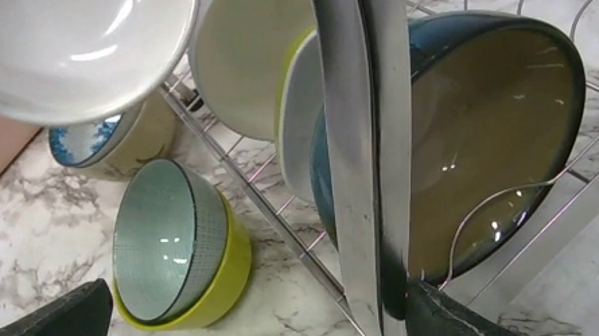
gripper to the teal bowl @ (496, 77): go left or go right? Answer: right
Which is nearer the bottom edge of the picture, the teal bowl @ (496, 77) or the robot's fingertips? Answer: the robot's fingertips
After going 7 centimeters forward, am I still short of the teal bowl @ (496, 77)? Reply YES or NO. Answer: YES
